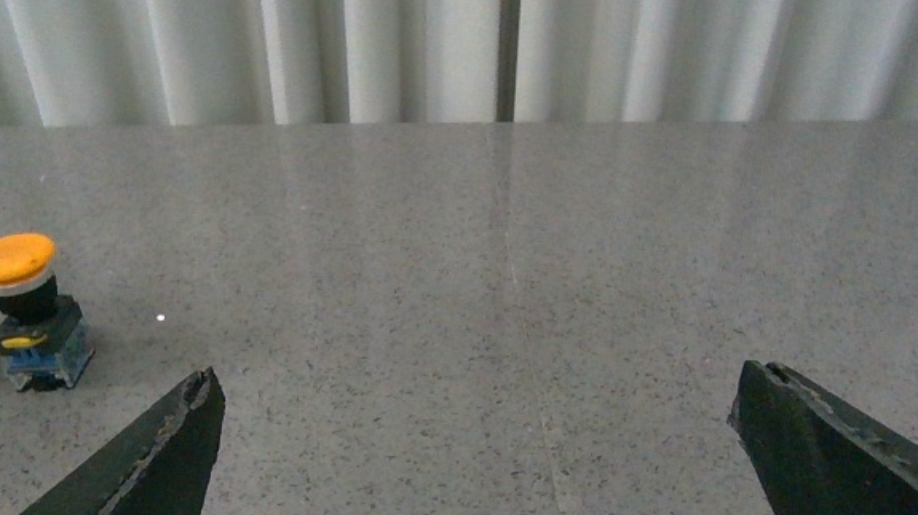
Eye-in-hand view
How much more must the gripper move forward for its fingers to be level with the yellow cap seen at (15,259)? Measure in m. About 0.181 m
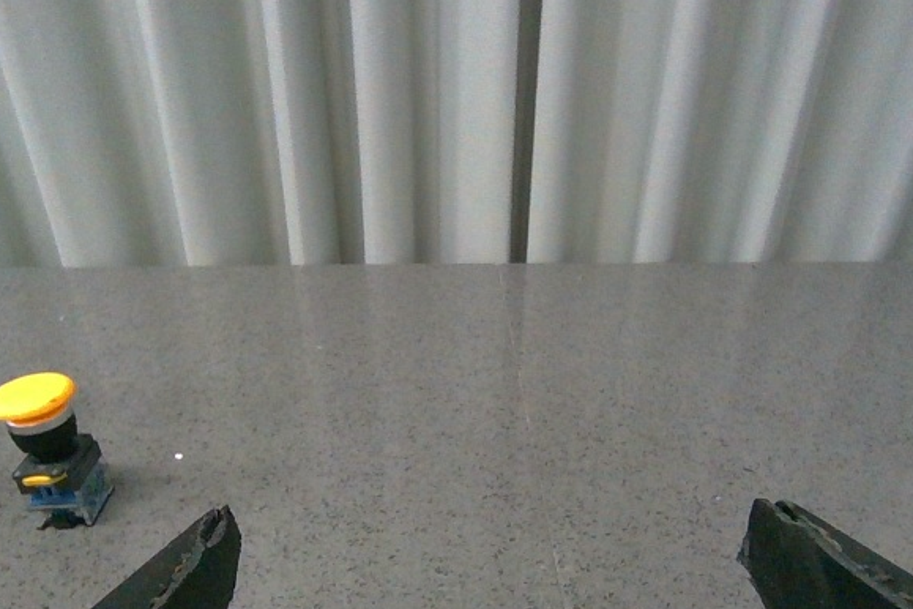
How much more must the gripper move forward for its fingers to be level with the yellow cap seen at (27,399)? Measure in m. About 0.179 m
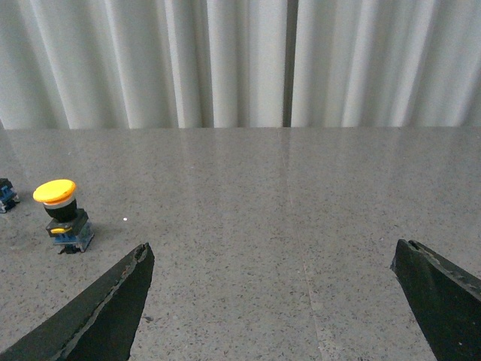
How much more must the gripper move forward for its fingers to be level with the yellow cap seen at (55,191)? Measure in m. About 0.181 m
